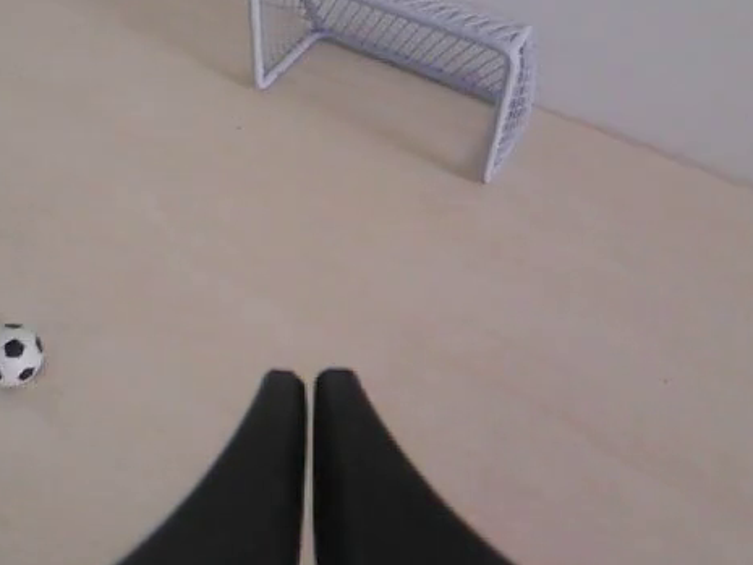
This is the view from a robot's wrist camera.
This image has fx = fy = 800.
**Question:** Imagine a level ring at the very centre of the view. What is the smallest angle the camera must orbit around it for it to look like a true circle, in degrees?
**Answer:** 36

